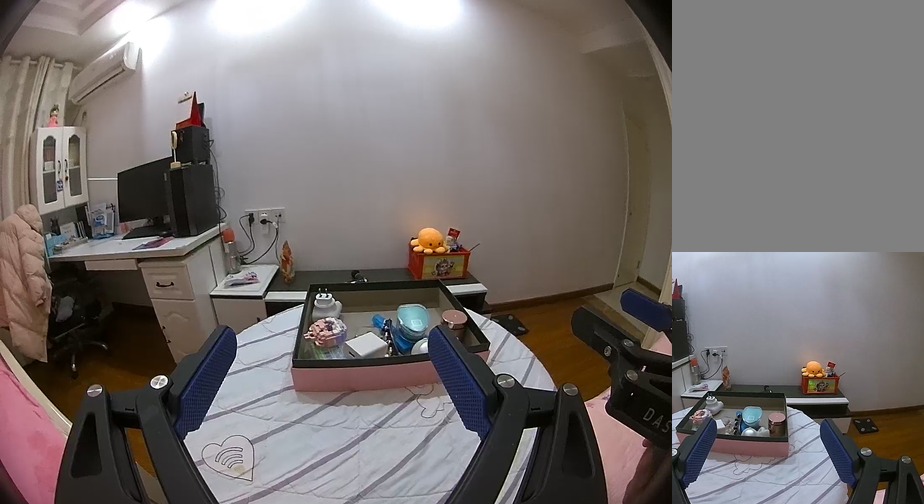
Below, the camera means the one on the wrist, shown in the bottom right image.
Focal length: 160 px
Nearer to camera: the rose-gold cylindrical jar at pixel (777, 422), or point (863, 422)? rose-gold cylindrical jar at pixel (777, 422)
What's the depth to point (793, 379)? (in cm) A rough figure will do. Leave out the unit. 158
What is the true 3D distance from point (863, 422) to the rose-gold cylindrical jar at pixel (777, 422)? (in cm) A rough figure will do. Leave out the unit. 155
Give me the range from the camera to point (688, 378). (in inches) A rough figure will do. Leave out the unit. 49
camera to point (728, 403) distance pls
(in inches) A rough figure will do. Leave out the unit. 20
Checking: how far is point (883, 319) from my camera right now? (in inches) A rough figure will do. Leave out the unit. 59
